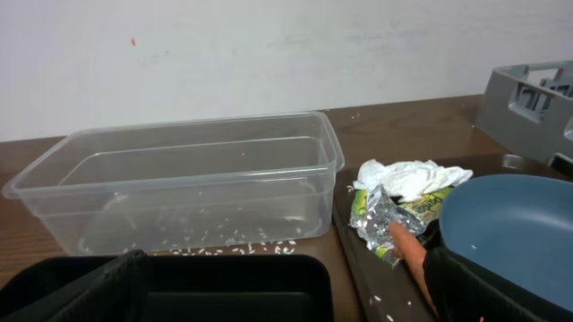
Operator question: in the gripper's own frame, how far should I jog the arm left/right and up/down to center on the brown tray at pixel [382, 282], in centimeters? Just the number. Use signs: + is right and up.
(+8.7, -14.4)
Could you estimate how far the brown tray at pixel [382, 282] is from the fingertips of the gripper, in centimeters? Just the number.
20.6
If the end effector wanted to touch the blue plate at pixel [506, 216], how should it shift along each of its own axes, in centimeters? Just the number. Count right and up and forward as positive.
(+23.3, -11.6, +18.1)
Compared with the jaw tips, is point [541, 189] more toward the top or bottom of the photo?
top
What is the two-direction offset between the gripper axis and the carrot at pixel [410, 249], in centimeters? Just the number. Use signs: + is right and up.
(+11.4, -12.1)
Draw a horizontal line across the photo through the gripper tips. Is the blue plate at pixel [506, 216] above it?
yes
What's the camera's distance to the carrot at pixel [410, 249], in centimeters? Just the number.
27.1
